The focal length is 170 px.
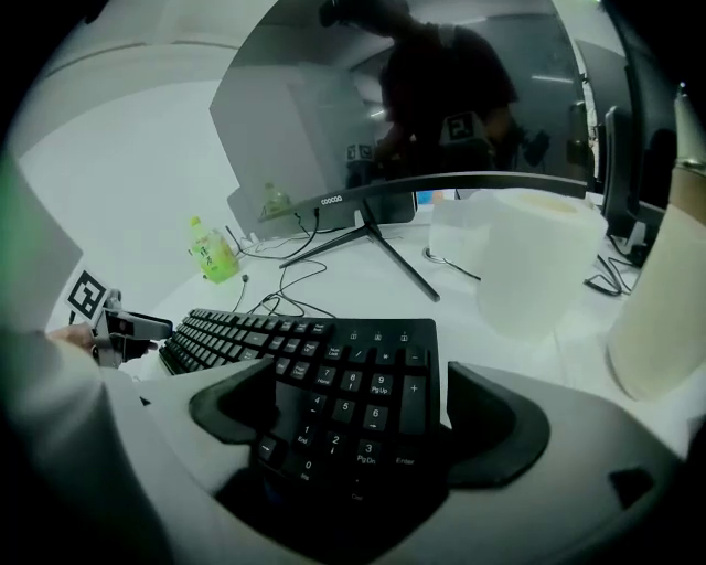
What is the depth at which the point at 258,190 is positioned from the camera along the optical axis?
1.060 feet

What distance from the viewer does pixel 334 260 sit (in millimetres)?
313

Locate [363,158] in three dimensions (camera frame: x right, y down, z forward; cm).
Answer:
(1.0, -14.9, 17.5)

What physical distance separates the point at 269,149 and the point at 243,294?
289 mm

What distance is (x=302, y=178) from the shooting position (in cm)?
24.1

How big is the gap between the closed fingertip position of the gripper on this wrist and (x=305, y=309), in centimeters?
13.6

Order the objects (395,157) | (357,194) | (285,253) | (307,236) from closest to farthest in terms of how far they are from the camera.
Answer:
(395,157)
(357,194)
(285,253)
(307,236)

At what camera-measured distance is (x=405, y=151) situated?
0.485ft

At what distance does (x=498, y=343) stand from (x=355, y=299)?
16.5 centimetres

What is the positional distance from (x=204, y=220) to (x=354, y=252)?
1279mm

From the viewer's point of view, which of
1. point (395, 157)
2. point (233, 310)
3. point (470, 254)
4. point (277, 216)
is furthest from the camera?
point (277, 216)

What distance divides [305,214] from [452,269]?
0.435 m

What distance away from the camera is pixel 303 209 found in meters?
0.292

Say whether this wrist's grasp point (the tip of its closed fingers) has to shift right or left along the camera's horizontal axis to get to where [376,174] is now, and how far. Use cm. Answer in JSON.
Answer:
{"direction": "right", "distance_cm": 3.3}

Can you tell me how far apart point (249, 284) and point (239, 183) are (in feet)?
0.868

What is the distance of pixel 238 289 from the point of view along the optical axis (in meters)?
0.345

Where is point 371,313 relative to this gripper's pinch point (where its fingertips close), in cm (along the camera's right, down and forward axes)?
(2.6, -1.5, 8.4)

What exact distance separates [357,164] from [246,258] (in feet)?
1.761

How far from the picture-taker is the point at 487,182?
0.124 m

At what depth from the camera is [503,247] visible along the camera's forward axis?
147 mm

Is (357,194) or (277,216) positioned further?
(277,216)

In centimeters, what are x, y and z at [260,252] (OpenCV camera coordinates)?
(-33.9, -10.4, 54.9)

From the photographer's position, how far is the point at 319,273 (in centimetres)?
29.5

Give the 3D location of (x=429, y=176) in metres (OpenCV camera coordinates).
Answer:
(0.080, -0.112, 0.152)

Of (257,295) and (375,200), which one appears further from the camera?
(375,200)

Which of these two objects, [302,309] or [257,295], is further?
[257,295]
